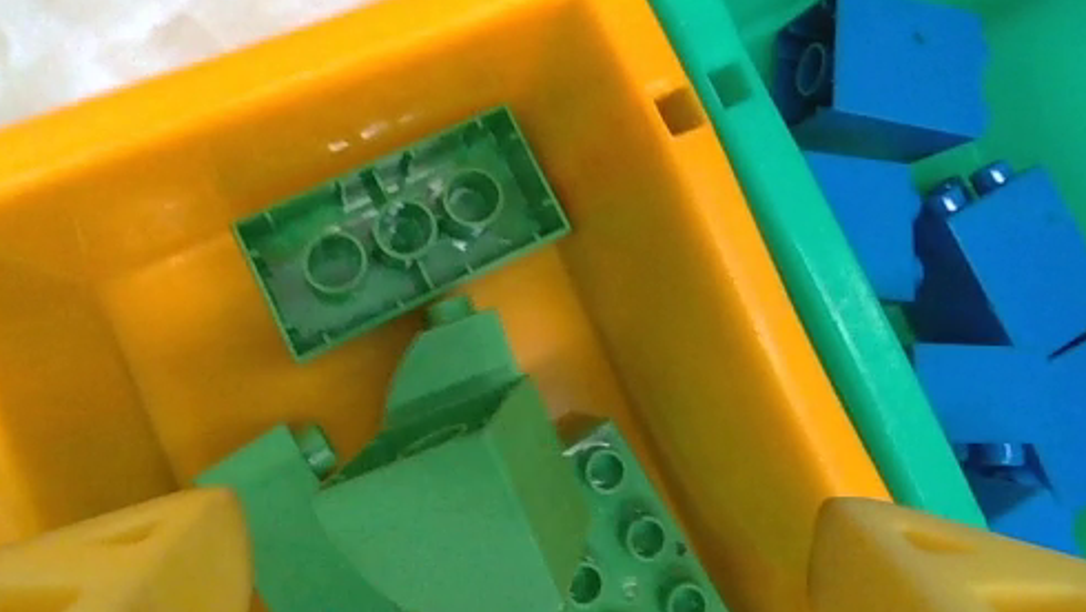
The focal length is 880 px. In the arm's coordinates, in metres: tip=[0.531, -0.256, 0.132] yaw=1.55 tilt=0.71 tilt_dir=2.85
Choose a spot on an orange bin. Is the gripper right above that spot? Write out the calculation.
Orange bin: pixel (83, 344)
Going straight down, the gripper lands at: (495, 518)
Error right in the image ~ -0.067 m
Error up in the image ~ 0.026 m
Image right, in the arm's axes = (cos(yaw), sin(yaw)) = (cos(1.55), sin(1.55)) = (0.021, 1.000)
Image up, in the arm's axes = (-sin(yaw), cos(yaw)) = (-1.000, 0.021)
Move = error right * image right + error up * image up = -0.067 * (0.021, 1.000) + 0.026 * (-1.000, 0.021) = (-0.027, -0.066) m
Goal = tip + move = (0.531, -0.256) + (-0.027, -0.066) = (0.504, -0.322) m
Distance to move = sqrt((-0.027)**2 + (-0.066)**2) = 0.071 m
Lined up (within 0.02 m)? 0.071 >= 0.02, so no
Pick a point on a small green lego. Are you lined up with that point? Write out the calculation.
Small green lego: pixel (364, 247)
Going straight down, the gripper lands at: (495, 518)
Error right in the image ~ -0.016 m
Error up in the image ~ 0.048 m
Image right, in the arm's axes = (cos(yaw), sin(yaw)) = (cos(1.55), sin(1.55)) = (0.021, 1.000)
Image up, in the arm's axes = (-sin(yaw), cos(yaw)) = (-1.000, 0.021)
Move = error right * image right + error up * image up = -0.016 * (0.021, 1.000) + 0.048 * (-1.000, 0.021) = (-0.048, -0.015) m
Goal = tip + move = (0.531, -0.256) + (-0.048, -0.015) = (0.483, -0.271) m
Distance to move = sqrt((-0.048)**2 + (-0.015)**2) = 0.050 m
Lined up (within 0.02 m)? 0.050 >= 0.02, so no
